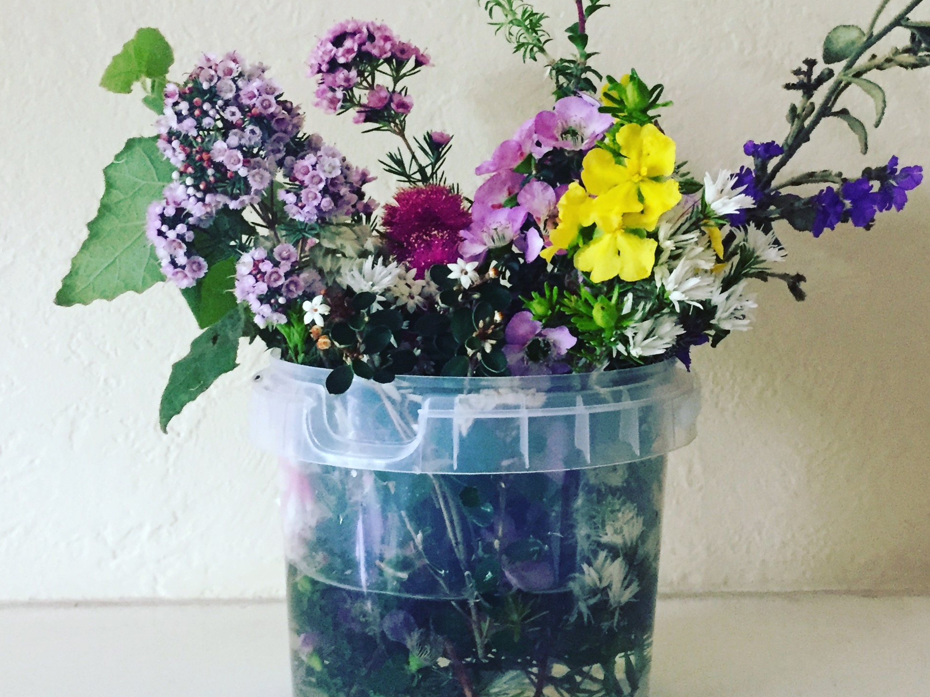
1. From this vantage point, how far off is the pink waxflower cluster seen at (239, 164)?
0.495m.
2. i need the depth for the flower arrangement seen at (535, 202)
0.500m.
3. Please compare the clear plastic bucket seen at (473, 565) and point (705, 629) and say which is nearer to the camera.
The clear plastic bucket seen at (473, 565).
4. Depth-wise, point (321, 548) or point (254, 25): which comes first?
Point (321, 548).
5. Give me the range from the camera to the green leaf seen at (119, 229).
0.524m.
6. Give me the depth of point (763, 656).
0.600m.
